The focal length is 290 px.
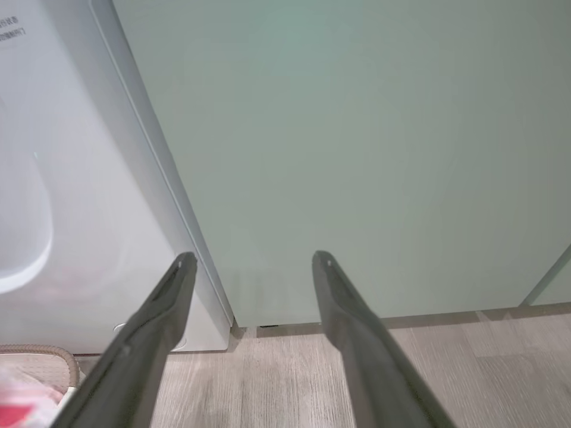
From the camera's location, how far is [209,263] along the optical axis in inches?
14.05

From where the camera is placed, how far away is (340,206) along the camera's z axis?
300 mm

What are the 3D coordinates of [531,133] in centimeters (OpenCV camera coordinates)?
(20.6, -6.7, 26.6)

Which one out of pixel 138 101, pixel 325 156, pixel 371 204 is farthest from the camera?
pixel 371 204

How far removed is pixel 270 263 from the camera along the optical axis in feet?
1.15

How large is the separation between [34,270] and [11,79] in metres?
0.25

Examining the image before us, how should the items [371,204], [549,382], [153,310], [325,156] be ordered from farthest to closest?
[549,382], [371,204], [325,156], [153,310]

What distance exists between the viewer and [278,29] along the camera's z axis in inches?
7.80

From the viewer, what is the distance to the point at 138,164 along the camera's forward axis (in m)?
0.24

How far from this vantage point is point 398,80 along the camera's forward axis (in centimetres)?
22.7

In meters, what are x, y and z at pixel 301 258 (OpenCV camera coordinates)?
(0.019, 0.053, 0.348)

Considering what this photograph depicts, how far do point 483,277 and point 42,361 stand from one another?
2.111 ft

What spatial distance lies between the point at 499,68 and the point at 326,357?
0.46m

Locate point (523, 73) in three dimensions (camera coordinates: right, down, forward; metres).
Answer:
(0.173, -0.102, 0.232)

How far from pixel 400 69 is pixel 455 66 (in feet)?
0.13

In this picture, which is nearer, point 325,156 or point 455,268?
point 325,156

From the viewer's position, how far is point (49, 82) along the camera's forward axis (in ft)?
0.61

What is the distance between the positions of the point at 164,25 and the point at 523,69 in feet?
0.84

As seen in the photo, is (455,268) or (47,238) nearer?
(47,238)

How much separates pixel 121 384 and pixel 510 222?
0.39m

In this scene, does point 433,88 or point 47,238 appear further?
point 47,238

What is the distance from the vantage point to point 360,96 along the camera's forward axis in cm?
23.2

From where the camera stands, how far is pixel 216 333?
0.45 metres
